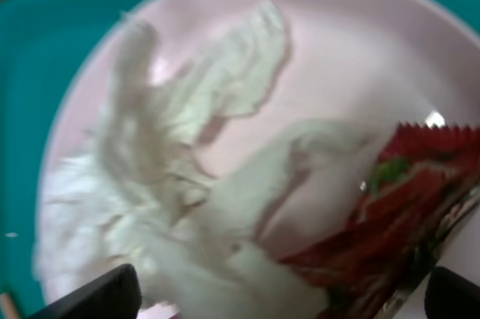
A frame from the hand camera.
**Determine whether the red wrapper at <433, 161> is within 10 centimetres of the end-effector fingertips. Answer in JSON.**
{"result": true}

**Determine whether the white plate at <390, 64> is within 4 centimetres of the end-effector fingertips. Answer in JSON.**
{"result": false}

